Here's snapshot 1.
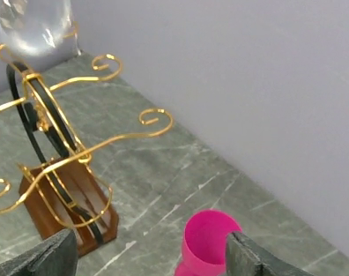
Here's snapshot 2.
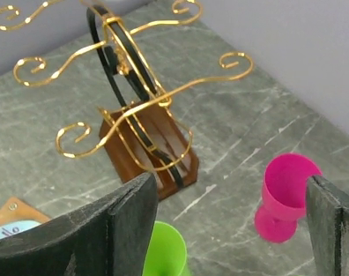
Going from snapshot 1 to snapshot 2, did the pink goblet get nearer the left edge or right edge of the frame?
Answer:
right edge
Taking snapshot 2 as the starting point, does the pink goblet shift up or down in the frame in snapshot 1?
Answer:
down
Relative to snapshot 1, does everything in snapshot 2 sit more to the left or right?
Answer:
right
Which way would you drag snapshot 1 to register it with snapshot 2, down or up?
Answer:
up
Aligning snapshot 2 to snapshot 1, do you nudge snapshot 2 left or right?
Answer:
left
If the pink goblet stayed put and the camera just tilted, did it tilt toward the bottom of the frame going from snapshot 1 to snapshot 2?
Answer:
yes
